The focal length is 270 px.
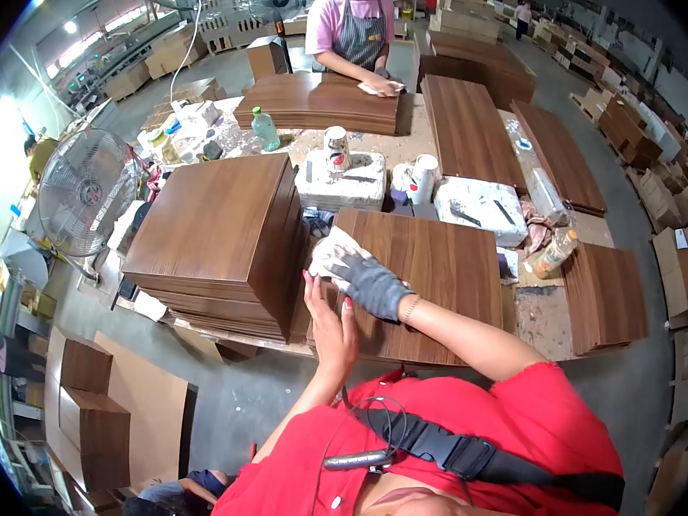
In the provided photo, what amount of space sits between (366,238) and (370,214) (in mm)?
70

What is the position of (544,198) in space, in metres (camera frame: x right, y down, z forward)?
(0.736, -0.224, 0.751)

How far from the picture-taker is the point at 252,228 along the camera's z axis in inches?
17.07

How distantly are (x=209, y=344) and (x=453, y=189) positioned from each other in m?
1.600

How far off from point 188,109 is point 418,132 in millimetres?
1225

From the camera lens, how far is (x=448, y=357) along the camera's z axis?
416mm

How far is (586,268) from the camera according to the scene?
0.533 m

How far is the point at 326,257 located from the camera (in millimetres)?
531

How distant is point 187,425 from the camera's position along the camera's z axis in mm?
1238

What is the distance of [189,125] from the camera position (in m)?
1.151

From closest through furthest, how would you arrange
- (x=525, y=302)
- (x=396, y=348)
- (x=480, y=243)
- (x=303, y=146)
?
(x=396, y=348) → (x=480, y=243) → (x=525, y=302) → (x=303, y=146)

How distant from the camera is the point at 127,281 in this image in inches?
28.73

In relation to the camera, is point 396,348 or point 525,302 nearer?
point 396,348

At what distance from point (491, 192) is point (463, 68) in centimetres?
168.7

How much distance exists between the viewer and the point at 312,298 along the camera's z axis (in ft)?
1.372

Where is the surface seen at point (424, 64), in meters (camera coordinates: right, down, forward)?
(0.646, -1.592, 1.665)

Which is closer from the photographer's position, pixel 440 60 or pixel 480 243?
pixel 480 243

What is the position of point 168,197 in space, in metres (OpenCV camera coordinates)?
(-0.412, -0.144, 0.510)

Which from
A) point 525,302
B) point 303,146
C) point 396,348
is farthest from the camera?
point 303,146

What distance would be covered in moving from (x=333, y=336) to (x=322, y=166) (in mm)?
583

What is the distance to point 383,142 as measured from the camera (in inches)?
39.22

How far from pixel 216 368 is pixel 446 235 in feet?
5.222
